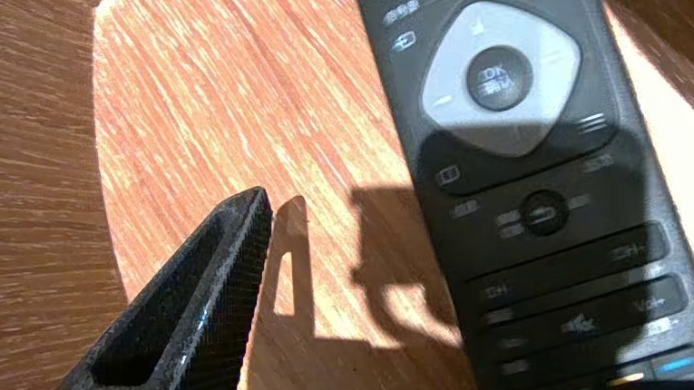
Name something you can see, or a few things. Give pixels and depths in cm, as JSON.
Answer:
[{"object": "remote", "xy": [534, 209], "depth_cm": 11.0}]

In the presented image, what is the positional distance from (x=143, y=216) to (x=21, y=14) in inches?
2.29

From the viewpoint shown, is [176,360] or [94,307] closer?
[176,360]

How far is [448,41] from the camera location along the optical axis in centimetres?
11.8

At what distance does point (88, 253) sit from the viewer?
16.5 centimetres

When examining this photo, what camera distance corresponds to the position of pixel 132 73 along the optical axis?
176 mm

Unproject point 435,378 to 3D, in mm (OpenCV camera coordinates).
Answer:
(22, 45, 140)

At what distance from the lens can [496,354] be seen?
4.34 inches

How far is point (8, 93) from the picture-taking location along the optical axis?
0.510ft

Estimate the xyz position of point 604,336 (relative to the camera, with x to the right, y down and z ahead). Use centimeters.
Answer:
(4.8, 2.7, 10.3)

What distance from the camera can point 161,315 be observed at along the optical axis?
88 mm

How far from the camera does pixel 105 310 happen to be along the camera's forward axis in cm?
16.4

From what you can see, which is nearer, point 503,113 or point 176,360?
point 176,360

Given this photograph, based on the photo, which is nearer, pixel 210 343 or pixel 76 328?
pixel 210 343

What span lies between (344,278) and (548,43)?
76 millimetres

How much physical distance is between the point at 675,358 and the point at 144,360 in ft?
0.29

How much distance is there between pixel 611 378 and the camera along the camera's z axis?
0.10m
